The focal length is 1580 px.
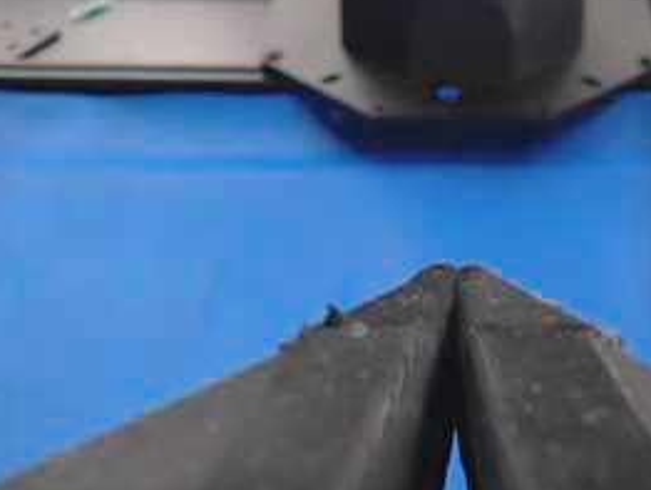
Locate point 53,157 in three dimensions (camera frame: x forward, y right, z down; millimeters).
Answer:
(752, -127, -41)

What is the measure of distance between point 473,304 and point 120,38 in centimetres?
73.8

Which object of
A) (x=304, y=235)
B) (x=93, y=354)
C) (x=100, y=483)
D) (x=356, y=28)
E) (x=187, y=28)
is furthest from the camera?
(x=187, y=28)

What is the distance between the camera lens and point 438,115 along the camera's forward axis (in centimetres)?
73.4

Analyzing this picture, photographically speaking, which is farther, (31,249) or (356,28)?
(356,28)

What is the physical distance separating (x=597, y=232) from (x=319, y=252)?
0.402 feet

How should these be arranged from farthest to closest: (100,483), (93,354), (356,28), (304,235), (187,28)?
(187,28), (356,28), (304,235), (93,354), (100,483)

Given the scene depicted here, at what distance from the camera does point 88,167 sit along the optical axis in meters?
0.746

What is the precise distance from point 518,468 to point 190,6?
814 mm

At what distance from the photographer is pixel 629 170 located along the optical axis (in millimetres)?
732

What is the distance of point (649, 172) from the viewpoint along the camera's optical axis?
2.392ft

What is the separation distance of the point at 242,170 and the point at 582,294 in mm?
179

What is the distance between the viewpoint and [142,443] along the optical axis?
108mm

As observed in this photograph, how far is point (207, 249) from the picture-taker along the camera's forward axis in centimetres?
68.6

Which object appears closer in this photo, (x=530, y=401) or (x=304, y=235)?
(x=530, y=401)

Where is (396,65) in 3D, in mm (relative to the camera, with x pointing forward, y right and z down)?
(764, 34, -86)

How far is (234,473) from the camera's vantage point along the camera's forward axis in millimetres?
102

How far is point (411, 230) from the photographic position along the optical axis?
695mm

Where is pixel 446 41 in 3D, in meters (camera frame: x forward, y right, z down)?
(0.746, 0.057, -0.096)

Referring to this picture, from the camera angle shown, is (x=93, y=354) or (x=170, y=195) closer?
(x=93, y=354)

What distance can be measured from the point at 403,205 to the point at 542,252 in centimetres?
7.0

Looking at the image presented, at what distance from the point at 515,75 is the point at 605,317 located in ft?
0.532

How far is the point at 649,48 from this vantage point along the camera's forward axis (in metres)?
0.783
